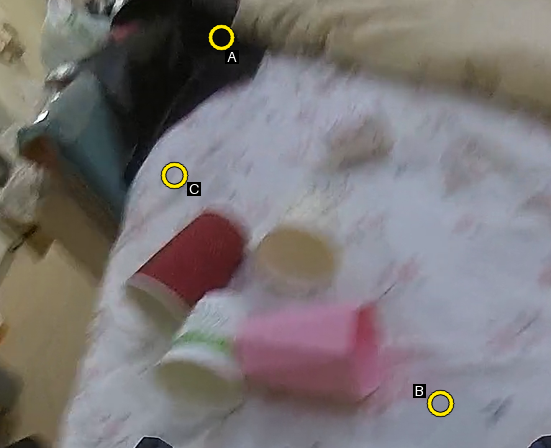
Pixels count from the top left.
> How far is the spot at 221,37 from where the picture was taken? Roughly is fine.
45 inches
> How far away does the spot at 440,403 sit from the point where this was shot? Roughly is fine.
10 inches
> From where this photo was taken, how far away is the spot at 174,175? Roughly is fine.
26 inches
